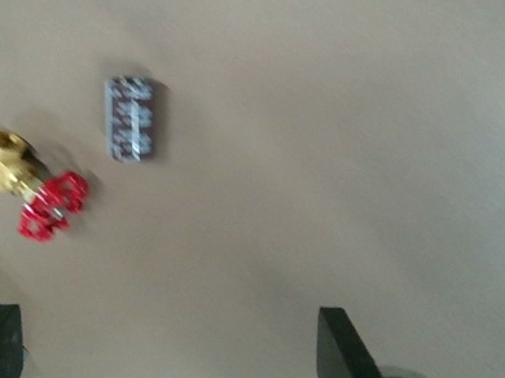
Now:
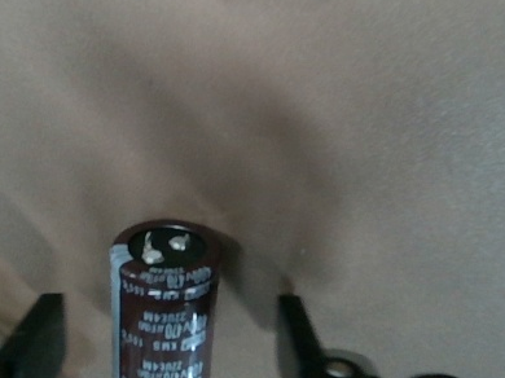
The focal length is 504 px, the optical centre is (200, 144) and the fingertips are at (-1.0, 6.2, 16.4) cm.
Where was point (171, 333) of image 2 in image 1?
[134, 116]
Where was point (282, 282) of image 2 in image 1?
[189, 105]
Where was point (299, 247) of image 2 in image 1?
[193, 85]
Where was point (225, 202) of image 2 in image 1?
[159, 64]
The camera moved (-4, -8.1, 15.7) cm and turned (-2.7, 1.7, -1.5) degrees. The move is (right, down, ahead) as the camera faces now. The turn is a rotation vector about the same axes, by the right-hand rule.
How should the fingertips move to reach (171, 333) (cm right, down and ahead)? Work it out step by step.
Same point in image 1: (134, 116)
Lens distortion: small
Without the rotation = (134, 116) rotated by (2.7, -1.7, 1.5) degrees = (120, 90)
Parallax in y = 90 − 333 = -243 px
Pixels from centre = 90 − 144 = -54 px
Depth = (focal length × move down − pixels from centre × move ahead) ÷ parallax = (504 × (-8.1) − (-54) × 15.7) ÷ (-243) = (-4082.4 − (-847.8)) ÷ (-243) = -3234.6 ÷ (-243) = 13.3 cm
Right of the camera = (x − centre x) × depth ÷ focal length = (171 − 200) × 13.3 ÷ 504 = -0.8 cm
Down from the camera = (y − centre y) × depth ÷ focal length = (333 − 144) × 13.3 ÷ 504 = 5.0 cm
From the fingertips = (right, down, depth) − fingertips = (-0.8, 5.0, 13.3) − (-1.0, 6.2, 16.4) = (0.2, -1.2, -3.1) cm
Between the fingers? maybe
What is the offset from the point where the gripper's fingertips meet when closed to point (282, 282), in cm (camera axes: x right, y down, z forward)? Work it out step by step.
Same point in image 1: (189, 105)
Lens distortion: small
Without the rotation = (189, 105) rotated by (2.7, -1.7, 1.5) degrees = (175, 80)
Parallax in y = 80 − 282 = -202 px
Pixels from centre = 80 − 144 = -64 px
Depth = (focal length × move down − pixels from centre × move ahead) ÷ parallax = (504 × (-8.1) − (-64) × 15.7) ÷ (-202) = (-4082.4 − (-1004.8)) ÷ (-202) = -3077.6 ÷ (-202) = 15.2 cm
Right of the camera = (x − centre x) × depth ÷ focal length = (282 − 200) × 15.2 ÷ 504 = 2.5 cm
Down from the camera = (y − centre y) × depth ÷ focal length = (282 − 144) × 15.2 ÷ 504 = 4.2 cm
From the fingertips = (right, down, depth) − fingertips = (2.5, 4.2, 15.2) − (-1.0, 6.2, 16.4) = (3.5, -2.0, -1.2) cm
Between the fingers? no
